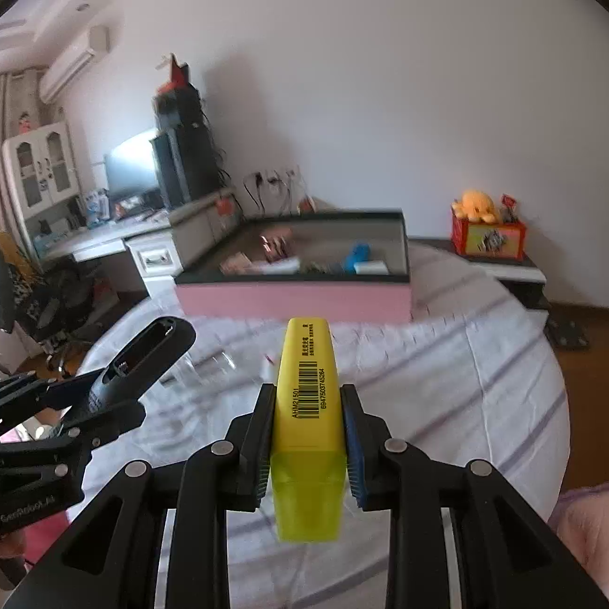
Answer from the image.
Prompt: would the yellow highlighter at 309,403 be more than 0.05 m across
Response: No

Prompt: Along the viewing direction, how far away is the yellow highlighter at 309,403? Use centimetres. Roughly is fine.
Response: That's 10 cm.

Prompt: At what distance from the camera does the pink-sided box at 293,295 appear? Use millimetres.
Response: The depth is 295 mm.

